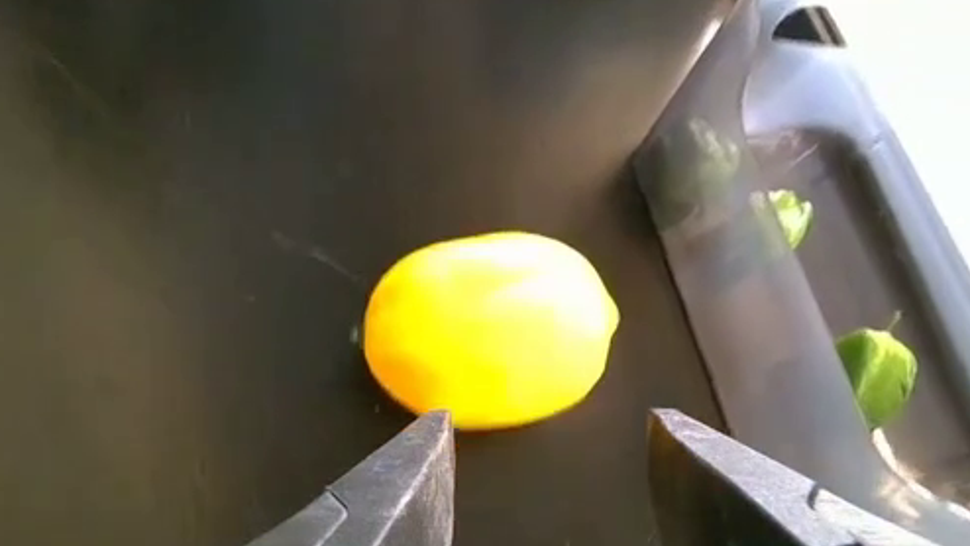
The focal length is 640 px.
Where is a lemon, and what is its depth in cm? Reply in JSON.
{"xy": [493, 309], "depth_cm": 15.9}
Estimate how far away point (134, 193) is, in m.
0.18
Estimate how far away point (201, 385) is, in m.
0.17
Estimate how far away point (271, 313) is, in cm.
18.2
